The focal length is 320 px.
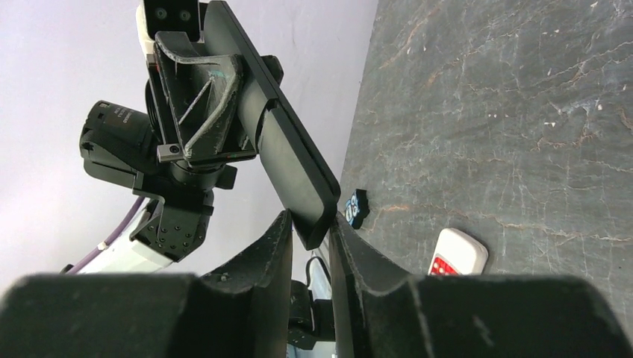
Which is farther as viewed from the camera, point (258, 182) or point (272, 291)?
point (258, 182)

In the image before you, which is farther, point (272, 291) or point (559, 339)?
point (272, 291)

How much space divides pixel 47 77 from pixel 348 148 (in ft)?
1.969

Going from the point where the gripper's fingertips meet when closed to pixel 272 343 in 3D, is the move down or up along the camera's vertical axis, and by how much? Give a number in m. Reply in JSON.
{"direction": "down", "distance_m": 0.025}

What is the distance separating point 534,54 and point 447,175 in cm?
13.7

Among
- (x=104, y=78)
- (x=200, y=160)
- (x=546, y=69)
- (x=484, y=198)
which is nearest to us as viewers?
(x=200, y=160)

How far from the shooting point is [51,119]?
63.1 cm

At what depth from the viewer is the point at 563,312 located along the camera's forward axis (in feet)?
0.104

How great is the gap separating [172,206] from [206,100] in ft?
0.544

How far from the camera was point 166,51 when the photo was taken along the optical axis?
216mm

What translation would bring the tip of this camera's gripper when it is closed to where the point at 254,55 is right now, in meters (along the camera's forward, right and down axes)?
(0.014, -0.029, -0.080)

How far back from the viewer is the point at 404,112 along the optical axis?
46.8cm

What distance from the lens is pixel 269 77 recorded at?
15.5 cm

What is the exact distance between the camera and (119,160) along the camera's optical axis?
287 millimetres

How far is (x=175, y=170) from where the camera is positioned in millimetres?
297

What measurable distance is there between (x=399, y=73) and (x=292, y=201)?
422 mm

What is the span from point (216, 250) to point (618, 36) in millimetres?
751

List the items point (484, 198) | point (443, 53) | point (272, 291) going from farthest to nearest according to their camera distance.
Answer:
1. point (443, 53)
2. point (484, 198)
3. point (272, 291)

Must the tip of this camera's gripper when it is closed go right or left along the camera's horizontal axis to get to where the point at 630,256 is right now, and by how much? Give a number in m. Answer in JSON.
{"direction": "right", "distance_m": 0.183}

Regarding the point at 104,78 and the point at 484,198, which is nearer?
the point at 484,198

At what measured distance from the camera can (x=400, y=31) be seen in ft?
1.699

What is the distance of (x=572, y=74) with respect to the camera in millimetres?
233

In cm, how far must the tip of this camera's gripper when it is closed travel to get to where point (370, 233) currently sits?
38.6

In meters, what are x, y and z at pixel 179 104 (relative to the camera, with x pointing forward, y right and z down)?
(0.217, -0.091, -0.051)

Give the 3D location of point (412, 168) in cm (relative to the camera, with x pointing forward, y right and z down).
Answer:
(42.5, 12.8, -1.6)

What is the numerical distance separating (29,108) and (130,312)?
80.7 centimetres

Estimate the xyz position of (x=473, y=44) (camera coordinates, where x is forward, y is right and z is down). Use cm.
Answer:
(34.3, 17.0, -14.5)
